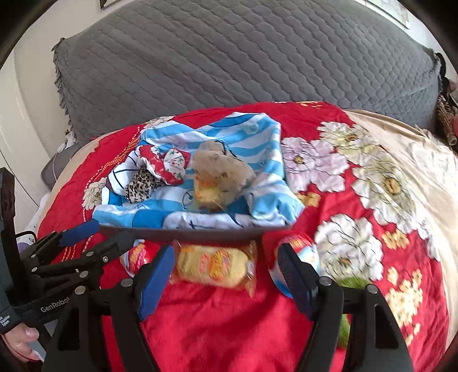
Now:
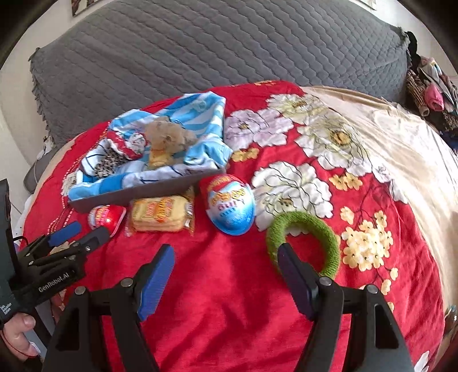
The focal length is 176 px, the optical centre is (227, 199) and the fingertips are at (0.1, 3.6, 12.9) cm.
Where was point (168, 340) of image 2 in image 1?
out of view
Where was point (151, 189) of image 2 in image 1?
[202, 236]
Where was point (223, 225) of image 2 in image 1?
[287, 289]
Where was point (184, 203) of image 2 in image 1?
[244, 261]
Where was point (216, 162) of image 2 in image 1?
[285, 219]
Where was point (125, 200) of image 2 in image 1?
[165, 238]
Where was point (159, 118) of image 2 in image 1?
[211, 144]
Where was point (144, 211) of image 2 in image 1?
[196, 264]
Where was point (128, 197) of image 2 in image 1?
[170, 237]
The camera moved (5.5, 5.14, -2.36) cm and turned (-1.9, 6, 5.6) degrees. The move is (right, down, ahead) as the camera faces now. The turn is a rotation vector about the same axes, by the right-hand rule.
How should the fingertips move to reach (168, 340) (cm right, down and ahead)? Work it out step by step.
Match in image 1: out of view, so can't triangulate
Depth ≈ 12.1 cm
Right of the camera ≈ -5.6 cm
Down from the camera ≈ 13.5 cm
Offset = (right, down, depth) − fingertips = (-5.6, 13.5, 12.1) − (0.1, 3.6, 12.9) = (-5.7, 9.9, -0.8) cm
Between the fingers? no
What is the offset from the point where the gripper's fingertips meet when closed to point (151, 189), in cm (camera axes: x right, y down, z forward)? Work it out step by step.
Match in image 1: (202, 236)
Lens distortion: small
Corrected for the turn = (202, 236) rotated by (1.9, -6, -5.6) degrees = (187, 234)
Shift in y = 234 − 189 = 45 px
Pixels from centre = 234 − 199 = 35 px
Depth = (focal length × move down − pixels from centre × move ahead) / shift = (176 × 5.14 − 35 × (-2.36)) / 45 = (904.64 − (-82.6)) / 45 = 987.24 / 45 = 21.9 cm
Right of the camera ≈ -10.2 cm
Down from the camera ≈ -1.3 cm
Offset = (right, down, depth) − fingertips = (-10.2, -1.3, 21.9) − (0.1, 3.6, 12.9) = (-10.3, -4.9, 9.0) cm
Between the fingers? no
